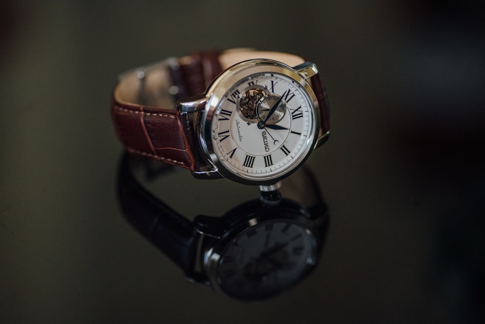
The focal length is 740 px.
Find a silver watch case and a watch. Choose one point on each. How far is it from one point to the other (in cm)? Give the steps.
Silver watch case: at (214, 101), depth ≈ 21.9 cm
Watch: at (224, 113), depth ≈ 22.3 cm
Difference across the image ≈ 0.4 cm
Depth difference = 22.3 - 21.9 = 0.4 cm
Distance = √(difference across the image² + depth difference²) = √(0.4² + 0.4²) = 0.6 cm
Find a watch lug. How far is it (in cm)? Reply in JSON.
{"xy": [207, 173], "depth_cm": 23.1}
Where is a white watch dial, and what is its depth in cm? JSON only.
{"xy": [264, 126], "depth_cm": 22.9}
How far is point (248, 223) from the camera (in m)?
0.223
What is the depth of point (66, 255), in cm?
22.2
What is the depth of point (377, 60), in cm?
32.7
